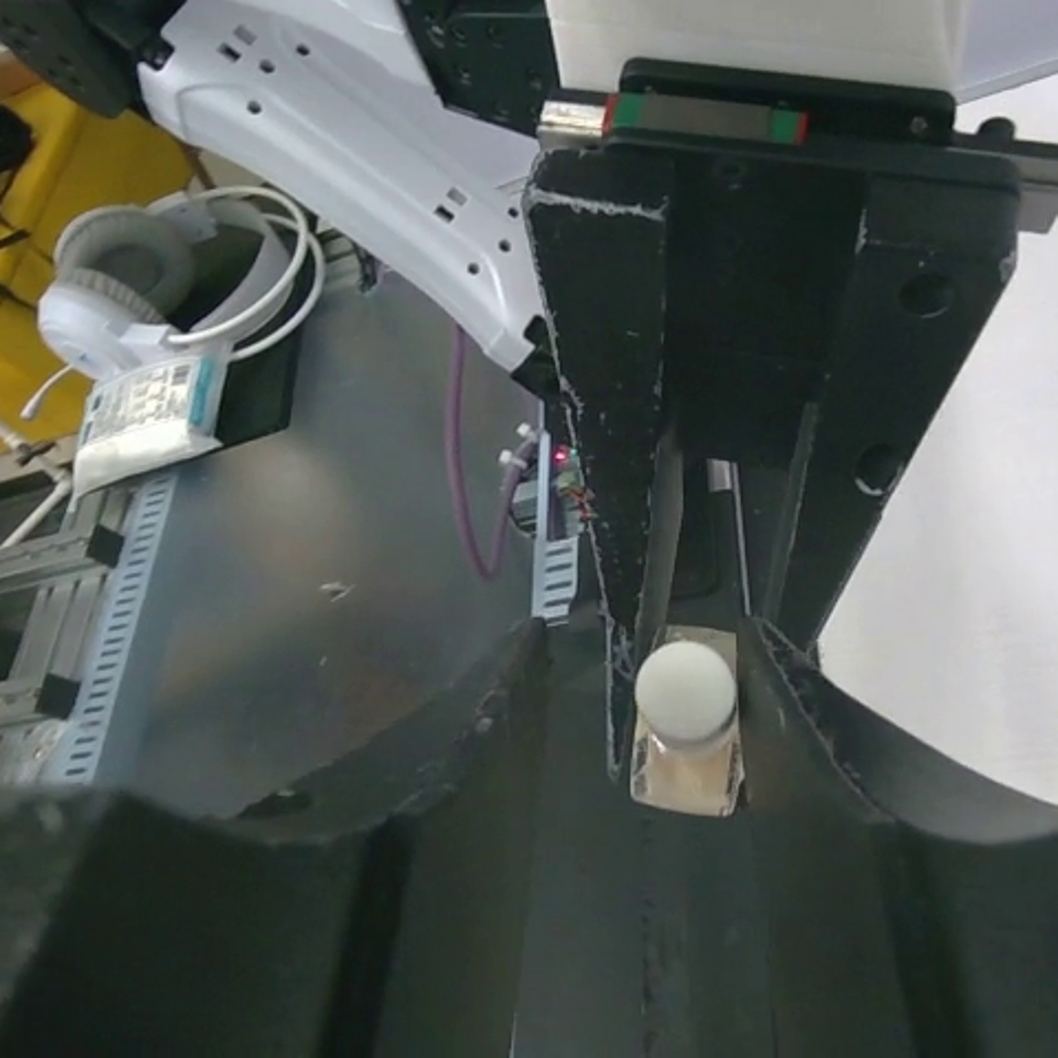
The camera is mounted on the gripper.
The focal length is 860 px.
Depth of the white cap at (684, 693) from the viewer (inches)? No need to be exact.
about 5 in
